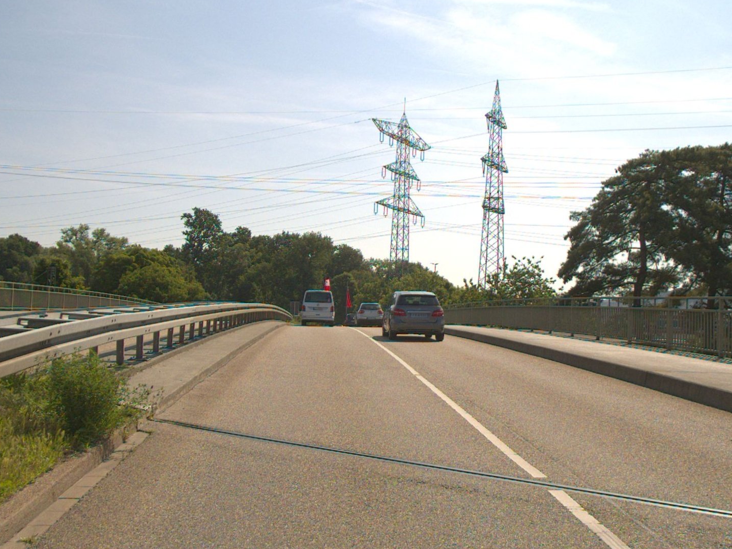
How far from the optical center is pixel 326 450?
7182 millimetres

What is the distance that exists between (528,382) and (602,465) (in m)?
6.31

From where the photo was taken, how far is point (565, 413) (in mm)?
9824

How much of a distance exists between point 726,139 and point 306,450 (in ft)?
113

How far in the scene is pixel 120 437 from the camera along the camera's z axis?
7082mm

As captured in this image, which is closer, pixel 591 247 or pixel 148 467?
pixel 148 467

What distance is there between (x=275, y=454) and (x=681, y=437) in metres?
4.18

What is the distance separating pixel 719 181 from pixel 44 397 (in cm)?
3728

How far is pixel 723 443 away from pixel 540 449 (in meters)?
1.97

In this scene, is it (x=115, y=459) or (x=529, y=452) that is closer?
(x=115, y=459)

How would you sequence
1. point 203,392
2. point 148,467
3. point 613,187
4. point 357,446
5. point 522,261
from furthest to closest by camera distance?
point 522,261, point 613,187, point 203,392, point 357,446, point 148,467

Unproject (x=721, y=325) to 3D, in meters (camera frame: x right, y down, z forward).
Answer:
(7.45, 1.02, 17.35)

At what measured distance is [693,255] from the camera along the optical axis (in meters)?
33.2

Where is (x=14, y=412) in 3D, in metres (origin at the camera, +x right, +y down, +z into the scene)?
(-2.84, 1.07, 6.60)

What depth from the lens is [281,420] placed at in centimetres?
875

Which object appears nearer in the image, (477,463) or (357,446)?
(477,463)

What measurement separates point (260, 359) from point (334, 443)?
876 cm

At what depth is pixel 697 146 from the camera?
3571 cm

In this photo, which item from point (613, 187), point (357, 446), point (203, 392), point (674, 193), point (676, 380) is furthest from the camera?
point (613, 187)

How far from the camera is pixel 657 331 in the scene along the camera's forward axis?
67.3 feet

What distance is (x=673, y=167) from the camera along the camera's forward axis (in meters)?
35.6

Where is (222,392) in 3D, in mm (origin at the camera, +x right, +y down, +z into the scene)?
(-1888, 1477, 10745)

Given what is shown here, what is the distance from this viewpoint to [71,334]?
306 inches
